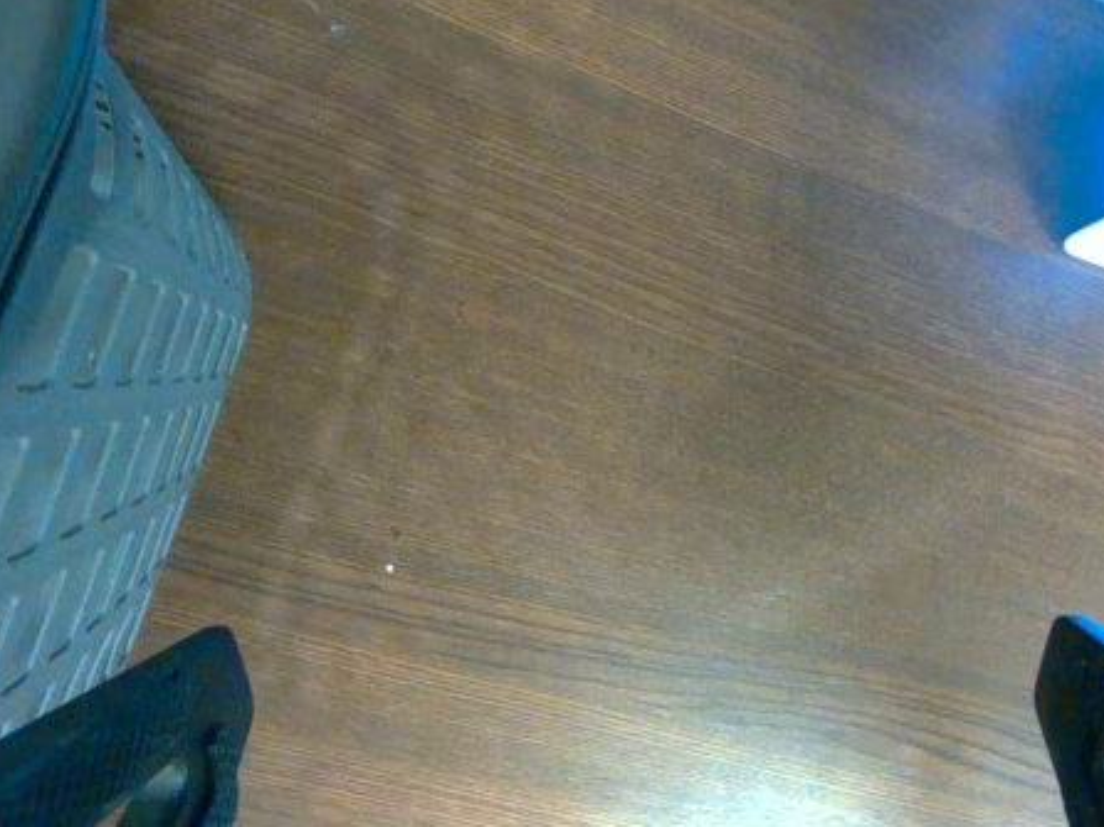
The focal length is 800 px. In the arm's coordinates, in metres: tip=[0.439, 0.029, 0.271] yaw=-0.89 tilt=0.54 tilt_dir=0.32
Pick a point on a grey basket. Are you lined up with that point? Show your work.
Grey basket: at (35, 470)
Spot straight below the gripper: (520, 484)
Offset right in the image: about -0.104 m
Offset up in the image: about 0.019 m
Image right, in the arm's axes = (cos(yaw), sin(yaw)) = (cos(-0.89), sin(-0.89)) = (0.629, -0.777)
Image up, in the arm's axes = (-sin(yaw), cos(yaw)) = (0.777, 0.629)
Move = offset right * image right + offset up * image up = -0.104 * (0.629, -0.777) + 0.019 * (0.777, 0.629) = (-0.051, 0.093) m
Target = tip + move = (0.439, 0.029) + (-0.051, 0.093) = (0.388, 0.122) m
Length of the move = sqrt((-0.051)^2 + 0.093^2) = 0.106 m
Lined up (within 0.02 m)? 0.106 >= 0.02, so no
